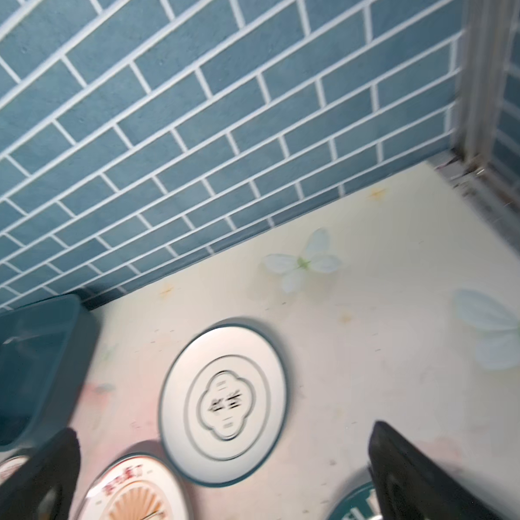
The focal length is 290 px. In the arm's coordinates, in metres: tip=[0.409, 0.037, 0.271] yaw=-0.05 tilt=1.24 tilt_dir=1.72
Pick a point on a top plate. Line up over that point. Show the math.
Top plate: pixel (225, 387)
Spot straight below the gripper: (352, 505)
Gap right in the picture ≈ -0.127 m
Gap up in the picture ≈ 0.125 m
Picture right, in the arm's axes = (cos(yaw), sin(yaw)) = (cos(-0.05), sin(-0.05)) = (0.999, -0.050)
Picture up, in the arm's axes = (-sin(yaw), cos(yaw)) = (0.050, 0.999)
Move = gap right × picture right + gap up × picture up = -0.127 × (0.999, -0.050) + 0.125 × (0.050, 0.999) = (-0.121, 0.131) m
Goal = tip + move = (0.409, 0.037) + (-0.121, 0.131) = (0.288, 0.168) m
Distance to move = √((-0.121)² + 0.131²) = 0.178 m
Lined up before the move (within 0.02 m)? 0.178 ≥ 0.02, so no
